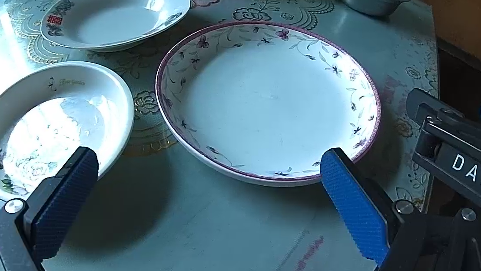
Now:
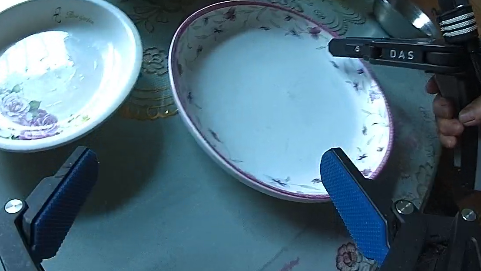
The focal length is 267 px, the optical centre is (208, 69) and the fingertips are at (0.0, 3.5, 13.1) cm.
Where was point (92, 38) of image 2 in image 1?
[87, 97]
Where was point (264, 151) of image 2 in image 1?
[262, 151]
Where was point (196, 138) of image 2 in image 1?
[198, 157]
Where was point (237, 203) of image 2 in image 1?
[249, 202]
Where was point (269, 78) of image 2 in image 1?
[251, 88]
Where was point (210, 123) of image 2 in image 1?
[207, 141]
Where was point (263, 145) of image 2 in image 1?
[260, 146]
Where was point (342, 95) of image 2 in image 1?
[323, 81]
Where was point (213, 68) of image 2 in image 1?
[198, 94]
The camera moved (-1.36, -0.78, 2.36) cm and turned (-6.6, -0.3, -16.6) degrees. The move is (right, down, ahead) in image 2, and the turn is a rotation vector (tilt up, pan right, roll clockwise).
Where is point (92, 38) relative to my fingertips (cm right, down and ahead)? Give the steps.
Match in image 1: (87, 97)
Lens distortion: too large to triangulate
Depth ≈ 21.0 cm
Right of the camera ≈ -9.8 cm
Down from the camera ≈ -2.6 cm
Offset = (right, down, depth) − fingertips = (-9.8, -2.6, 21.0) − (0.0, 3.5, 13.1) = (-9.8, -6.1, 7.9) cm
Would the fingertips close on that exact spot? no
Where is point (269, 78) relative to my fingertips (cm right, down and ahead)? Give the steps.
Match in image 1: (251, 88)
Lens distortion: small
Corrected for the turn = (251, 88) rotated by (6.6, 0.3, 16.6) degrees = (249, 69)
Disparity in x = 249 − 269 = -20 px
Pixels from centre = 249 − 208 = 41 px
Depth = (focal length × move right − pixels from centre × move ahead) / disparity = (267 × (-1.36) − 41 × 2.36) / (-20) = (-363.12 − 96.76) / (-20) = -459.88 / (-20) = 23.0 cm
Right of the camera = (x − centre x) × depth / focal length = (269 − 208) × 23.0 / 267 = 5.3 cm
Down from the camera = (y − centre y) × depth / focal length = (78 − 69) × 23.0 / 267 = 0.8 cm
Offset = (right, down, depth) − fingertips = (5.3, 0.8, 23.0) − (0.0, 3.5, 13.1) = (5.3, -2.7, 9.9) cm
Would the fingertips close on that exact spot? no
